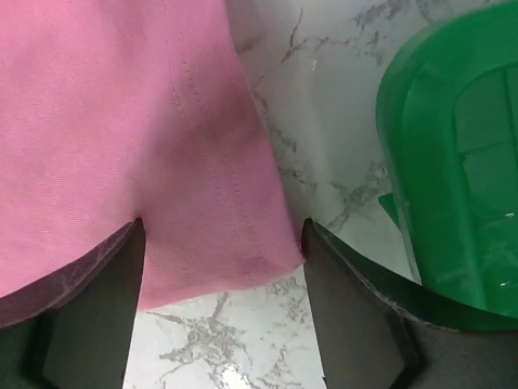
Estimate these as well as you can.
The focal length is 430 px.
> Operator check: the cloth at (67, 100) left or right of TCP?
Left
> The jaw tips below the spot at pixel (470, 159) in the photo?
Yes
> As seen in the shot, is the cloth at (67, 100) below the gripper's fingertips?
No
